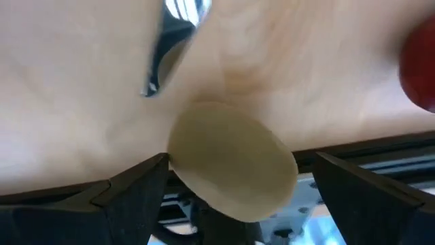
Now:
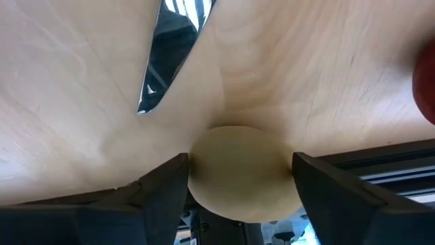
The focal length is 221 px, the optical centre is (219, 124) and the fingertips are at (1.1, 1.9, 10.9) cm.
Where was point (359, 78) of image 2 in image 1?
[349, 65]
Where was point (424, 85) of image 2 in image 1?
[411, 67]
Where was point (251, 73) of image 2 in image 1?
[249, 57]
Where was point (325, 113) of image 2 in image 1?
[319, 102]
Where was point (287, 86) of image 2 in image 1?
[283, 72]
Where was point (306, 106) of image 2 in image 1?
[300, 94]
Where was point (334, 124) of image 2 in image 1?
[327, 113]
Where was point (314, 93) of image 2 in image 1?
[308, 80]
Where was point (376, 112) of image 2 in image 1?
[367, 102]
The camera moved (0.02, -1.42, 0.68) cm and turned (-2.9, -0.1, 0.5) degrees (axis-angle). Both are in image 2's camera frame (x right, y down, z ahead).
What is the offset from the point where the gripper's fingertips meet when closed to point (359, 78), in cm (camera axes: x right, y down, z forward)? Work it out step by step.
Same point in image 1: (349, 65)
Lens distortion: small
Without the rotation = (349, 65) rotated by (2.9, 0.1, -0.5) degrees = (351, 52)
Shift in y = 52 − 78 = -26 px
Pixels from centre = 52 − 124 = -72 px
Depth = (focal length × move down − pixels from centre × move ahead) / shift = (221 × (-1.42) − (-72) × 0.68) / (-26) = (-313.82 − (-48.96)) / (-26) = -264.86 / (-26) = 10.2 cm
Right of the camera ≈ 6.6 cm
Down from the camera ≈ -2.2 cm
From the fingertips = (right, down, depth) − fingertips = (6.6, -2.2, 10.2) − (1.1, 1.9, 10.9) = (5.5, -4.1, -0.7) cm
Between the fingers? no
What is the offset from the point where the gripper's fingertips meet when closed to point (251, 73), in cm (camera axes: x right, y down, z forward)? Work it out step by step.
Same point in image 1: (249, 57)
Lens distortion: small
Without the rotation = (249, 57) rotated by (2.9, 0.1, -0.5) degrees = (249, 44)
Shift in y = 44 − 73 = -29 px
Pixels from centre = 44 − 124 = -80 px
Depth = (focal length × move down − pixels from centre × move ahead) / shift = (221 × (-1.42) − (-80) × 0.68) / (-29) = (-313.82 − (-54.4)) / (-29) = -259.42 / (-29) = 8.9 cm
Right of the camera = (x − centre x) × depth / focal length = (251 − 219) × 8.9 / 221 = 1.3 cm
Down from the camera = (y − centre y) × depth / focal length = (73 − 124) × 8.9 / 221 = -2.1 cm
From the fingertips = (right, down, depth) − fingertips = (1.3, -2.1, 8.9) − (1.1, 1.9, 10.9) = (0.2, -4.0, -2.0) cm
Between the fingers? no
